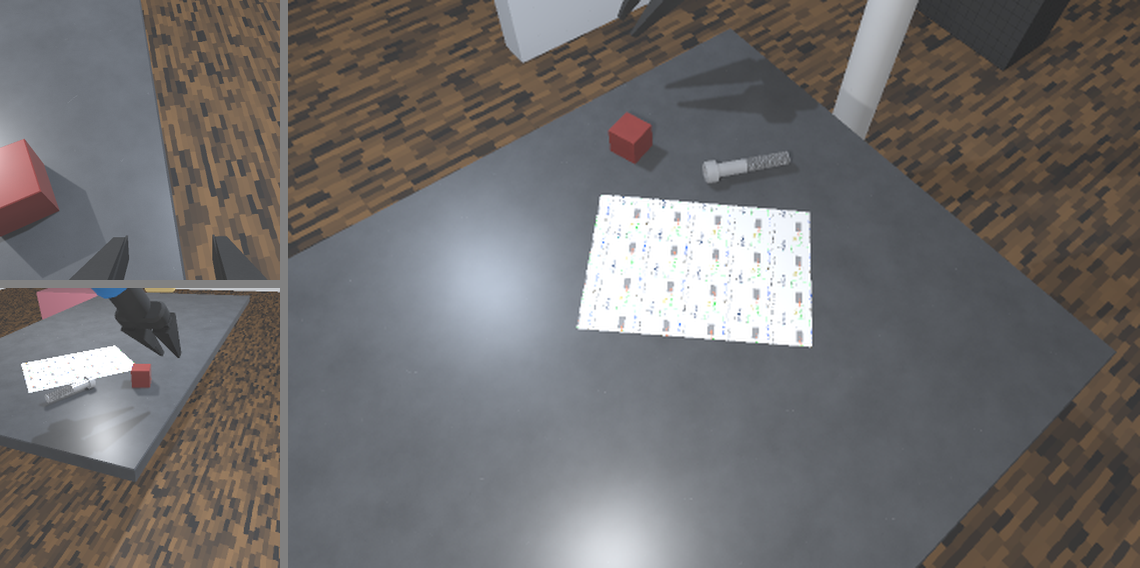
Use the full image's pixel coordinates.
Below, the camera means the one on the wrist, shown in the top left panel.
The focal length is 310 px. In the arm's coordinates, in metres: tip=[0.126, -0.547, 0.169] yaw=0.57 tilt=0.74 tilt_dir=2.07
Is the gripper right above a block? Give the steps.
Block: pixel (7, 188)
Where the gripper would land if lowered vertically: (165, 276)
Gap right in the picture: about -0.104 m
Gap up in the picture: about 0.049 m
Picture right, in the arm's axes = (cos(yaw), sin(yaw)) = (cos(0.57), sin(0.57)) = (0.842, 0.540)
Picture up, in the arm's axes = (-sin(yaw), cos(yaw)) = (-0.540, 0.842)
Move = gap right * picture right + gap up * picture up = -0.104 * (0.842, 0.540) + 0.049 * (-0.540, 0.842) = (-0.114, -0.015) m
Target = tip + move = (0.126, -0.547) + (-0.114, -0.015) = (0.012, -0.562) m
Length of the move = sqrt((-0.114)^2 + (-0.015)^2) = 0.115 m
Lined up (within 0.02 m)? 0.115 >= 0.02, so no
